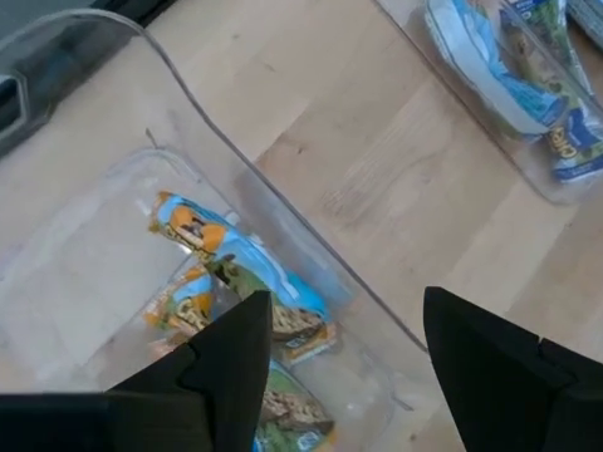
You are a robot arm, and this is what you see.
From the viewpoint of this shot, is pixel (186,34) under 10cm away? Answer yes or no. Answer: No.
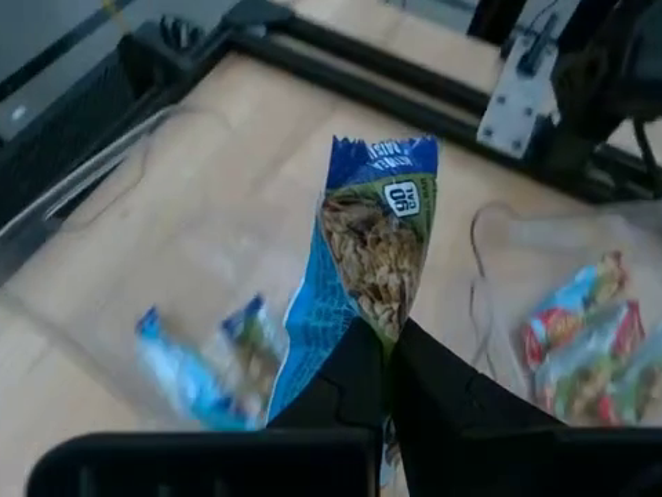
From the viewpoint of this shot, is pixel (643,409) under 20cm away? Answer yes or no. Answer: No.
